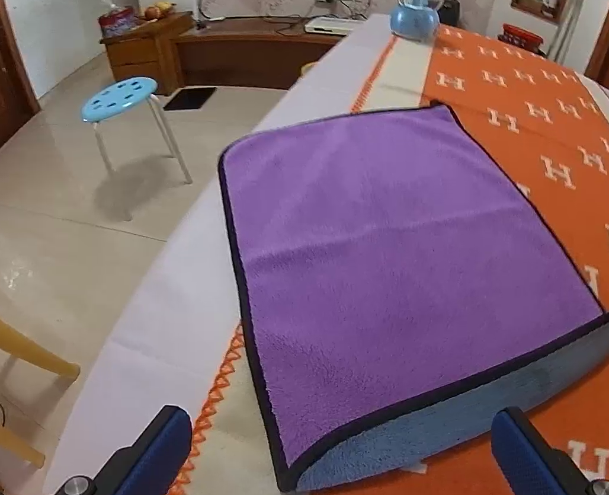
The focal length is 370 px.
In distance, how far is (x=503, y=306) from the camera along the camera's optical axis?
244mm

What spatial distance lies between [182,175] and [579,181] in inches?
59.62

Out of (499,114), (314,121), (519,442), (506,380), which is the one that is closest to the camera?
(519,442)

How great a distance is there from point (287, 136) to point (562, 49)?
1.980m

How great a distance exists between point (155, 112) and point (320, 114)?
3.844ft

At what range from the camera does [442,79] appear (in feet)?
1.675

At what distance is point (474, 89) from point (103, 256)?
1358mm

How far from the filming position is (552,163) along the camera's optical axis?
0.381 metres

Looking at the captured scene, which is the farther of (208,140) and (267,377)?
(208,140)

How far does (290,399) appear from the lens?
20.5 centimetres

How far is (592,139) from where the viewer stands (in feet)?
1.461

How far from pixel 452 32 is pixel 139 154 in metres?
1.543

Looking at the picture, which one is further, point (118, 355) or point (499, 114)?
point (499, 114)

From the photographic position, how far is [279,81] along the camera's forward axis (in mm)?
2018

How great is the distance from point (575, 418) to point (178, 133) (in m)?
1.977

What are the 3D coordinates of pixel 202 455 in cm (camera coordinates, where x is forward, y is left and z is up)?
(18.7, 6.4, -12.1)

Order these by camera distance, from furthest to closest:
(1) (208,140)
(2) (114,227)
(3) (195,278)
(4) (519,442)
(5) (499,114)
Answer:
(1) (208,140) → (2) (114,227) → (5) (499,114) → (3) (195,278) → (4) (519,442)

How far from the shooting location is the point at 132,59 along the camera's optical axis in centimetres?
197.1

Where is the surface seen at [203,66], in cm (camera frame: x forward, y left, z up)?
(207.0, 65.4, 117.6)

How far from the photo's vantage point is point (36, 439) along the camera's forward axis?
2.775 feet

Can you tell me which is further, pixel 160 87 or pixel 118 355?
pixel 160 87

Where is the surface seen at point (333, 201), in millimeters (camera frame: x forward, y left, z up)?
(312, -25, 39)

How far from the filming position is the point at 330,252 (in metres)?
0.277
